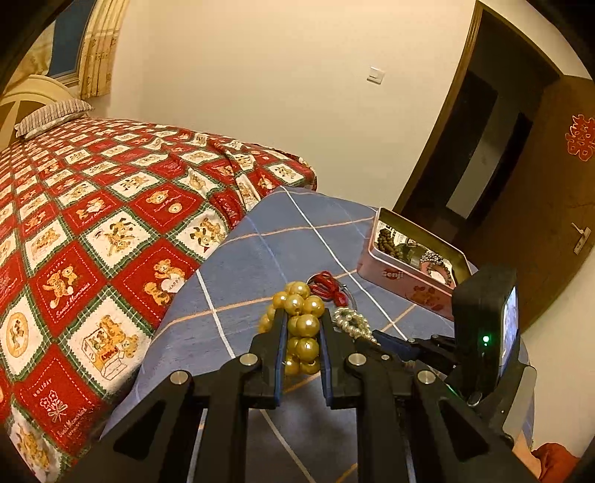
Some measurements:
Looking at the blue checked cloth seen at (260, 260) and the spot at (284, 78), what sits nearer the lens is the blue checked cloth seen at (260, 260).
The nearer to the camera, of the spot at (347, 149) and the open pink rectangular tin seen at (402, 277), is the open pink rectangular tin seen at (402, 277).
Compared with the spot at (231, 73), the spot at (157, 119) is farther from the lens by 0.321 m.
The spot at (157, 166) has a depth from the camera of 0.356 m.
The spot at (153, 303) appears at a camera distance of 0.190 m.
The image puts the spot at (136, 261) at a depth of 0.206 m.
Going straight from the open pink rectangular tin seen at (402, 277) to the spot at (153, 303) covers 0.289 m.
